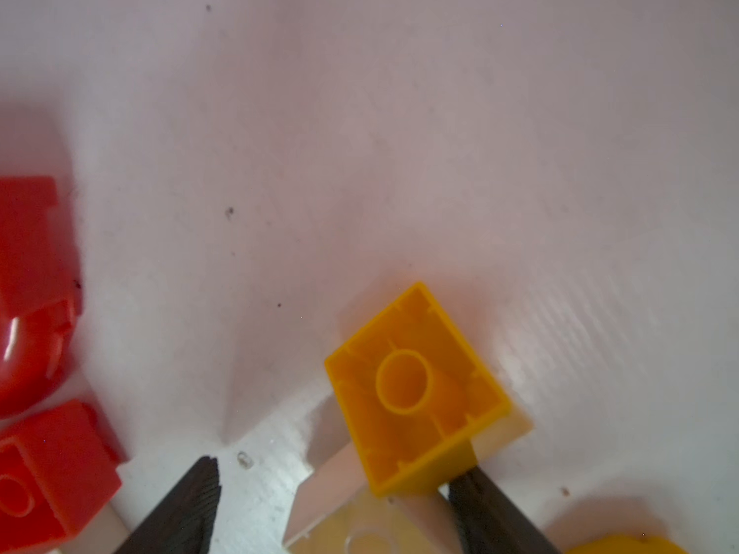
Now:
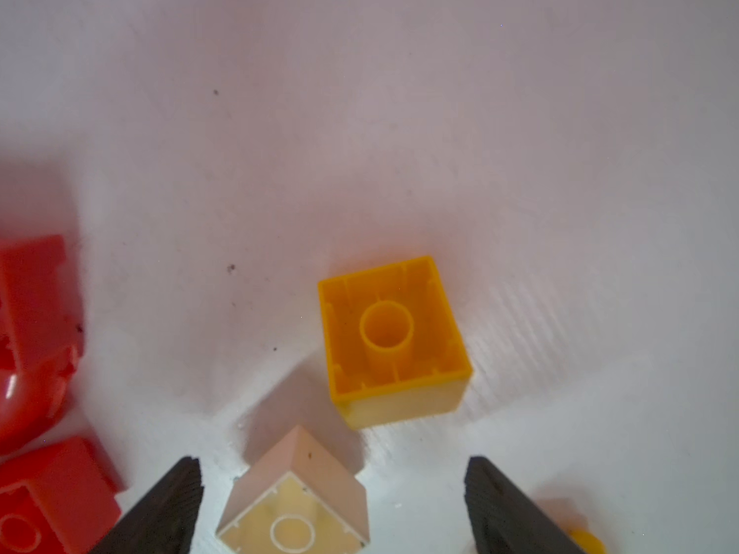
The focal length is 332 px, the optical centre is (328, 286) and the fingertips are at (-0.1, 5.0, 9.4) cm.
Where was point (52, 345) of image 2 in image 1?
[43, 294]
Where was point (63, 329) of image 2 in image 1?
[57, 281]
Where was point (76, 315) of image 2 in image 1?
[72, 269]
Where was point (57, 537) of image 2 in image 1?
[47, 502]
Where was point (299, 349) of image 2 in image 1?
[307, 310]
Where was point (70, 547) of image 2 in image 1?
[61, 514]
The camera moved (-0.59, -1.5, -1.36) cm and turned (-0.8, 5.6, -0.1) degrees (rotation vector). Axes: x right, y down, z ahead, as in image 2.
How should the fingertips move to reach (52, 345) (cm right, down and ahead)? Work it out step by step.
In image 1: (43, 294)
Lens distortion: small
Without the rotation = (43, 294) rotated by (0.8, -5.6, 0.1) degrees = (-19, 289)
Parallax in x = -19 - 52 = -71 px
Pixels from centre = -19 - 328 = -347 px
Depth = (focal length * move right - pixels from centre * move ahead) / parallax = (332 * (-0.59) - (-347) * (-1.36)) / (-71) = (-195.88 - 471.92) / (-71) = -667.8 / (-71) = 9.4 cm
Right of the camera = (x - centre x) * depth / focal length = (52 - 328) * 9.4 / 332 = -7.8 cm
Down from the camera = (y - centre y) * depth / focal length = (345 - 286) * 9.4 / 332 = 1.7 cm
From the fingertips = (right, down, depth) - fingertips = (-7.8, 1.7, 9.4) - (-0.1, 5.0, 9.4) = (-7.7, -3.3, 0.0) cm
Between the fingers? no
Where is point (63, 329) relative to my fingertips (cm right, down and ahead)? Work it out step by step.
In image 1: (57, 281)
Lens distortion: small
Without the rotation = (57, 281) rotated by (0.8, -5.6, 0.1) degrees = (-2, 275)
Parallax in x = -2 - 63 = -65 px
Pixels from centre = -2 - 328 = -330 px
Depth = (focal length * move right - pixels from centre * move ahead) / parallax = (332 * (-0.59) - (-330) * (-1.36)) / (-65) = (-195.88 - 448.8) / (-65) = -644.68 / (-65) = 9.9 cm
Right of the camera = (x - centre x) * depth / focal length = (63 - 328) * 9.9 / 332 = -7.9 cm
Down from the camera = (y - centre y) * depth / focal length = (329 - 286) * 9.9 / 332 = 1.3 cm
From the fingertips = (right, down, depth) - fingertips = (-7.9, 1.3, 9.9) - (-0.1, 5.0, 9.4) = (-7.8, -3.7, 0.5) cm
Between the fingers? no
